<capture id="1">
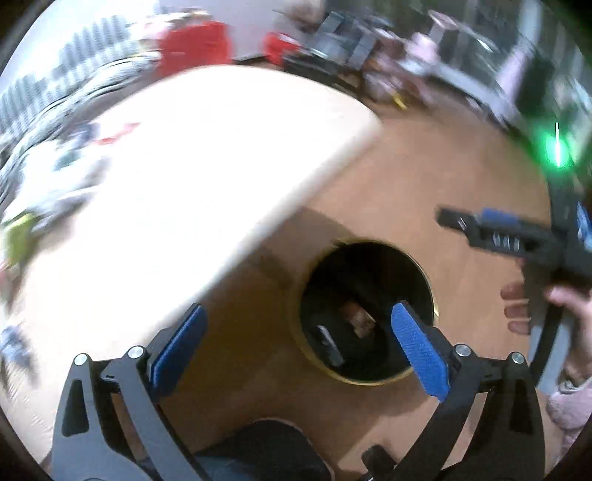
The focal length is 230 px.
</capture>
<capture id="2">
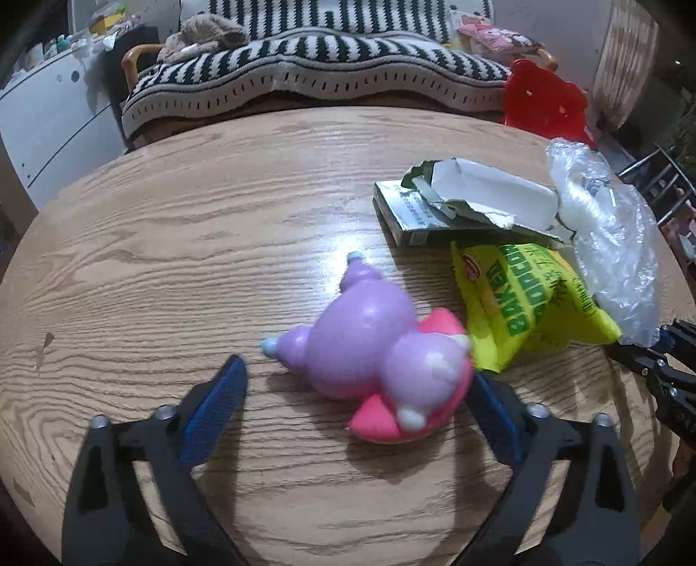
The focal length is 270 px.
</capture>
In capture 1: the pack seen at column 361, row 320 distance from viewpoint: 54 cm
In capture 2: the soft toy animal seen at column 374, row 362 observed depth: 9 cm
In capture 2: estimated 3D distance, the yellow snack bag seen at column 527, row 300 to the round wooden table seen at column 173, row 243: 21 cm
